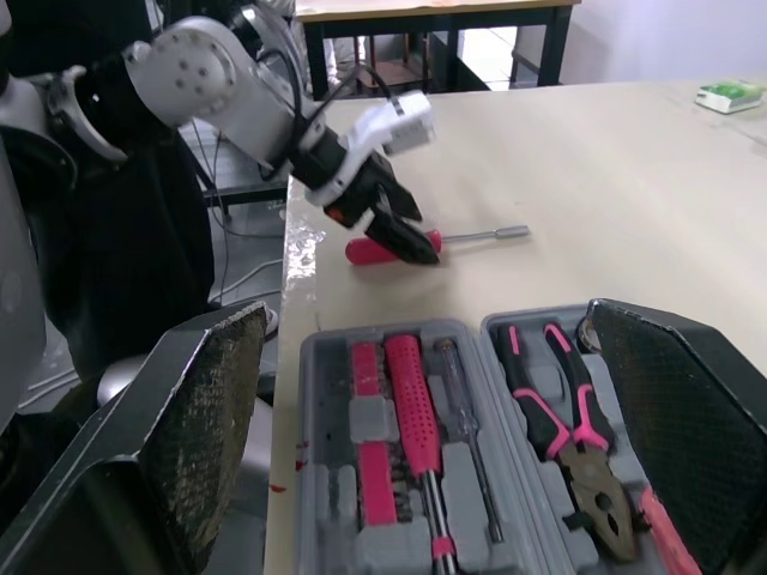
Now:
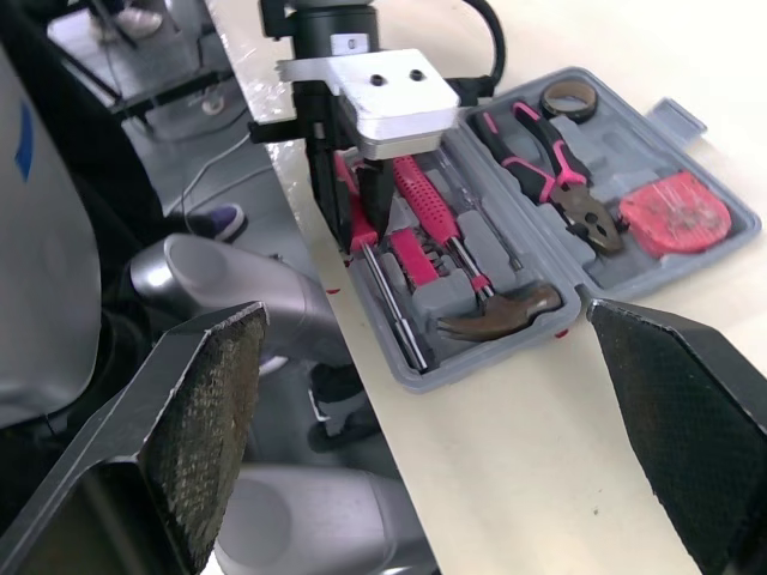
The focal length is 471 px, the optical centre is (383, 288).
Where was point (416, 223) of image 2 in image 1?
[395, 437]
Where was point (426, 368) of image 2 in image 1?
out of view
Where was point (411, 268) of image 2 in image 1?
[368, 498]
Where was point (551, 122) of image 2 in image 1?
[583, 359]
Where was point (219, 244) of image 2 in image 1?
hidden
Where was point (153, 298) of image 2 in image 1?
hidden
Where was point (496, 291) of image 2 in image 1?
[460, 567]
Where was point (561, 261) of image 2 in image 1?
[551, 552]
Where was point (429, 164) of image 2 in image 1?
[435, 366]
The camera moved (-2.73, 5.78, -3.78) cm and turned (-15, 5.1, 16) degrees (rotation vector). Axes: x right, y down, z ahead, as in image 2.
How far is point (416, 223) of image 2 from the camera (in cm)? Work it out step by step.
Match in image 1: (395, 437)
Lens distortion: small
Corrected for the turn = (395, 437) rotated by (15, -5.1, -16) degrees = (376, 308)
Disparity in y = 308 - 223 = 85 px
Pixels from centre = 308 - 288 = 20 px
Depth = (focal length * move down - pixels from centre * move ahead) / disparity = (471 * 5.78 - 20 * (-3.78)) / 85 = (2722.38 - (-75.6)) / 85 = 2797.98 / 85 = 32.9 cm
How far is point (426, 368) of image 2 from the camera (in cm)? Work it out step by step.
Match in image 1: out of view, so can't triangulate
Estimated depth ~ 27.0 cm
